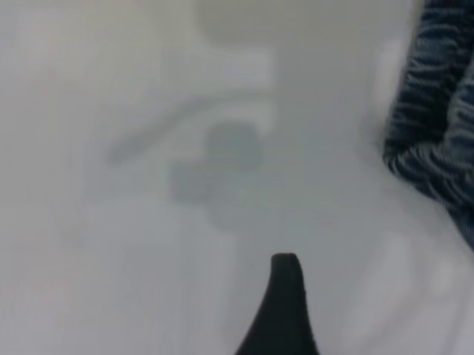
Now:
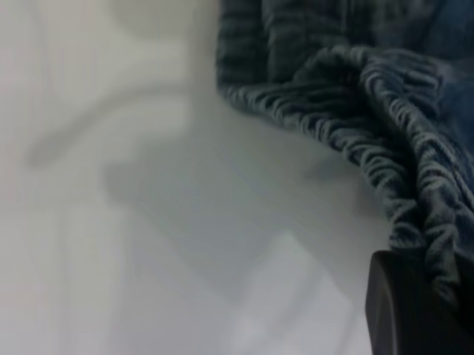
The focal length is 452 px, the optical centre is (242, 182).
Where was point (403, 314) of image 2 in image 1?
on the gripper
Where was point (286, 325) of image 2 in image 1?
out of view
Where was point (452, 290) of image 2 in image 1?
on the gripper
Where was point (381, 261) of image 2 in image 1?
on the gripper
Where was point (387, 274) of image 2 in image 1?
on the gripper
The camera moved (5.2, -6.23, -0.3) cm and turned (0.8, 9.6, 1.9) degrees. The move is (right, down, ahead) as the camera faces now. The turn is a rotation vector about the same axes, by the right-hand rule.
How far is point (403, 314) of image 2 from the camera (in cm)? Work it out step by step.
Match in image 1: it moves with the camera, so can't triangulate
Depth by eye ≈ 9.5 cm
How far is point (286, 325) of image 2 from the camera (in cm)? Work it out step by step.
Match in image 1: out of view, so can't triangulate
Depth by eye ≈ 21.6 cm
